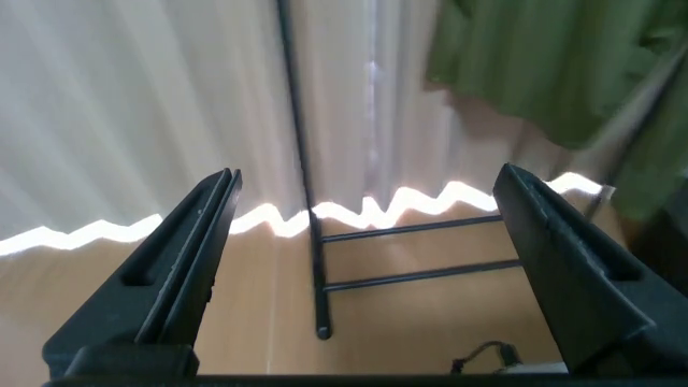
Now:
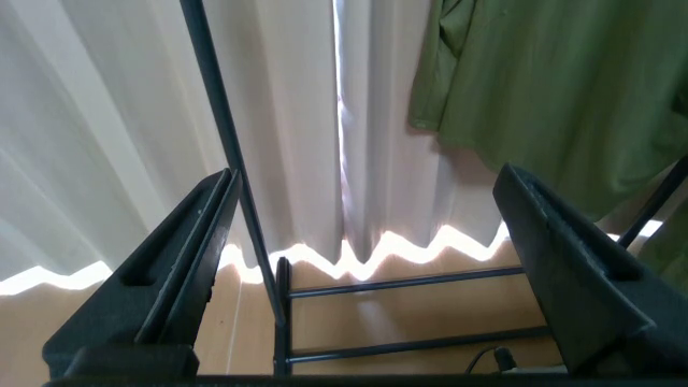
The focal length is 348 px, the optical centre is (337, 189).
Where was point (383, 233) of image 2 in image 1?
[398, 188]
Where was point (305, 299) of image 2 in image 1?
[336, 242]
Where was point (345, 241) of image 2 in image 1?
[367, 196]
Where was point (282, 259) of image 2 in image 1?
[312, 214]
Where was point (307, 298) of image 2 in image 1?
[338, 241]
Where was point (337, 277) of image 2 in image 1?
[360, 227]
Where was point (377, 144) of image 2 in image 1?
[399, 99]
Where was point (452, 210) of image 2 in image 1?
[461, 164]
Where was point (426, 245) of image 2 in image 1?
[437, 196]
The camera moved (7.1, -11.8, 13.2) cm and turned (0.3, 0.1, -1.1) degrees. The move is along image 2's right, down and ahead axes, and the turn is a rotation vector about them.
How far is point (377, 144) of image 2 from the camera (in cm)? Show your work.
Same point in image 1: (399, 99)
Lens distortion: small
Without the rotation = (399, 99) rotated by (-0.3, -0.1, 1.1) degrees = (400, 102)
Disparity in y = 102 - 144 = -42 px
Pixels from centre = 102 - 189 = -87 px
Depth = (focal length * move down - pixels from centre * move ahead) / disparity = (348 * (-11.8) - (-87) * 13.2) / (-42) = (-4106.4 - (-1148.4)) / (-42) = -2958 / (-42) = 70.4 cm
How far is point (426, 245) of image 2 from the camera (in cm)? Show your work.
Same point in image 1: (437, 196)
Lens distortion: small
Without the rotation = (437, 196) rotated by (-0.3, -0.1, 1.1) degrees = (436, 200)
Disparity in y = 200 - 245 = -45 px
Pixels from centre = 200 - 189 = 11 px
Depth = (focal length * move down - pixels from centre * move ahead) / disparity = (348 * (-11.8) - 11 * 13.2) / (-45) = (-4106.4 - 145.2) / (-45) = -4251.6 / (-45) = 94.5 cm
